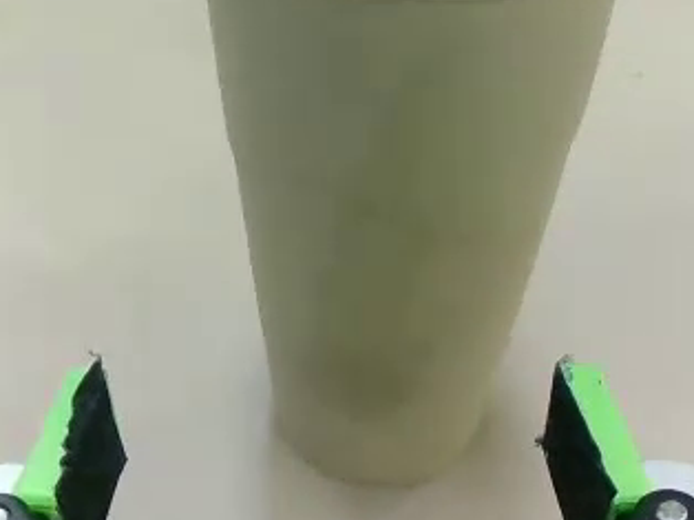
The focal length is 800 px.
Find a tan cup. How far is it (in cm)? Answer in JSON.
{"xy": [412, 3], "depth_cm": 12.5}
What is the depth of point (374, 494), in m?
0.22
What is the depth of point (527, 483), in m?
0.22
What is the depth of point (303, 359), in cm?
19.8
